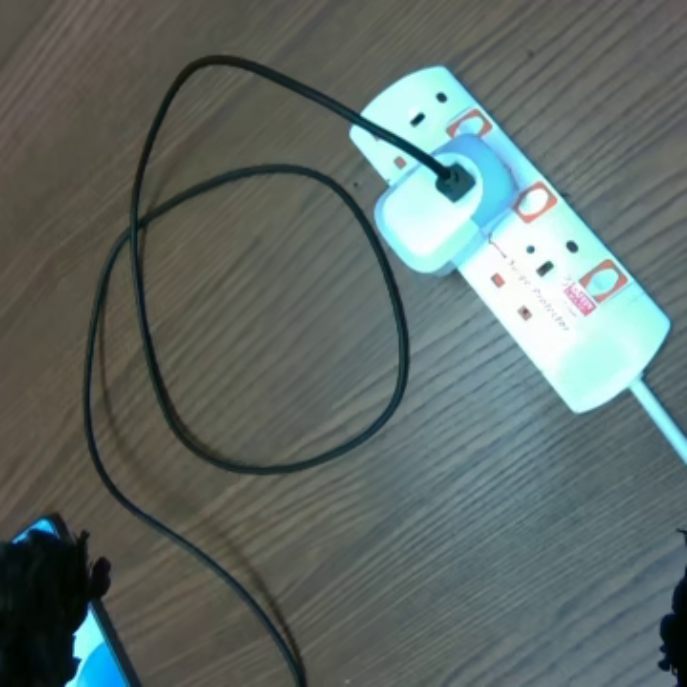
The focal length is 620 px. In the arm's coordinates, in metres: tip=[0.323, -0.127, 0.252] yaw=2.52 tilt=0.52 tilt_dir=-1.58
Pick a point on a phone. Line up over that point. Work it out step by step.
Phone: at (98, 647)
Spot straight below the gripper: (536, 400)
Error right in the image ≈ -0.300 m
Error up in the image ≈ -0.188 m
Image right, in the arm's axes = (cos(yaw), sin(yaw)) = (cos(2.52), sin(2.52)) = (-0.813, 0.582)
Image up, in the arm's axes = (-sin(yaw), cos(yaw)) = (-0.582, -0.813)
Move = error right × image right + error up × image up = -0.300 × (-0.813, 0.582) + (-0.188) × (-0.582, -0.813) = (0.353, -0.022) m
Target = tip + move = (0.323, -0.127) + (0.353, -0.022) = (0.676, -0.149) m
Distance to move = √(0.353² + (-0.022)²) = 0.354 m
Lined up before the move (within 0.02 m)? 0.354 ≥ 0.02, so no
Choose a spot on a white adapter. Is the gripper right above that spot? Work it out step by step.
White adapter: at (510, 235)
Spot straight below the gripper: (536, 400)
Error right in the image ≈ -0.011 m
Error up in the image ≈ 0.088 m
Image right, in the arm's axes = (cos(yaw), sin(yaw)) = (cos(2.52), sin(2.52)) = (-0.813, 0.582)
Image up, in the arm's axes = (-sin(yaw), cos(yaw)) = (-0.582, -0.813)
Move = error right × image right + error up × image up = -0.011 × (-0.813, 0.582) + 0.088 × (-0.582, -0.813) = (-0.042, -0.078) m
Target = tip + move = (0.323, -0.127) + (-0.042, -0.078) = (0.281, -0.205) m
Distance to move = √((-0.042)² + (-0.078)²) = 0.089 m
Lined up (within 0.02 m)? 0.089 ≥ 0.02, so no
